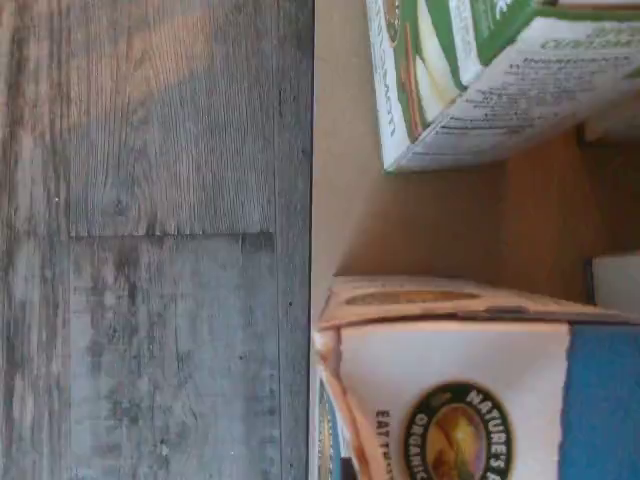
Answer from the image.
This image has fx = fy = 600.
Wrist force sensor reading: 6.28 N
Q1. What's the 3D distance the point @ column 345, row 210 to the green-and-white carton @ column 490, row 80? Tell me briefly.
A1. Estimated: 16.7 centimetres.

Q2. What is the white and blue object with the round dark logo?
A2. It is a Nature's Path Organic food box.

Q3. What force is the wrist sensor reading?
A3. The wrist force sensor reads 6.28 N.

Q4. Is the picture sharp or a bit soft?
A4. It is a bit soft, and the small print on the packaging is hard to read.

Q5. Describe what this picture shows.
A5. Seen from above, food cartons, one green and white and one white and blue, sit on a brown surface beside a grey wood-look floor.

